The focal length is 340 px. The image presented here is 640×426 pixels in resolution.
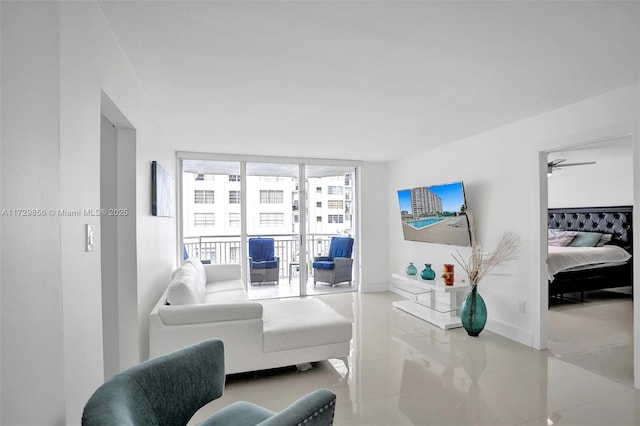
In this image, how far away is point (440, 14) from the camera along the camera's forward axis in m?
1.72

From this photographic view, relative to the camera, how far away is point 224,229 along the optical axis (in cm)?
561

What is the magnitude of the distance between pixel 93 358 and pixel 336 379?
1936mm

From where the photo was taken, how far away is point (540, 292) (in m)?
3.48

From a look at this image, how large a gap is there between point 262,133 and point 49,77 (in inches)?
120

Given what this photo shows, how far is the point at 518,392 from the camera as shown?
103 inches

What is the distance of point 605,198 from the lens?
239 inches

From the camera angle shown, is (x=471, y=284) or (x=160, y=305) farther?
(x=471, y=284)

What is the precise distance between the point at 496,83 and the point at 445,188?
6.83ft

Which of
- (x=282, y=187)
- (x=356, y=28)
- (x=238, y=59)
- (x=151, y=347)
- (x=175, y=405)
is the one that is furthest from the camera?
(x=282, y=187)

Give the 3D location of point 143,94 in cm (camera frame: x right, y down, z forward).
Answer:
(-142, -95, 272)

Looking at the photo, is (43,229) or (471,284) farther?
(471,284)

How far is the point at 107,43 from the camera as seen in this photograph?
5.93 feet

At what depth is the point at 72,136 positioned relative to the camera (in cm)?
133

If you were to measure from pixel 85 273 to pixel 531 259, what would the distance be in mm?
3858

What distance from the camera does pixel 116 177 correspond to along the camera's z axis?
2.35 metres

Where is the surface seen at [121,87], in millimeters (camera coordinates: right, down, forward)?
(-1231, -778, 2096)

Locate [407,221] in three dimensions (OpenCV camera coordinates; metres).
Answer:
(1.42, 0.14, 5.49)

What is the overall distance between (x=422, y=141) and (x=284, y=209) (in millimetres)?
2564

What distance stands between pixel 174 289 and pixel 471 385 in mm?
2575

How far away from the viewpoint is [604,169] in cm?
611

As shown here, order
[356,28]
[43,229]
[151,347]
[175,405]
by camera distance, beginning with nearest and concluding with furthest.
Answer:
[43,229]
[175,405]
[356,28]
[151,347]

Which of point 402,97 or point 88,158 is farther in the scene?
point 402,97
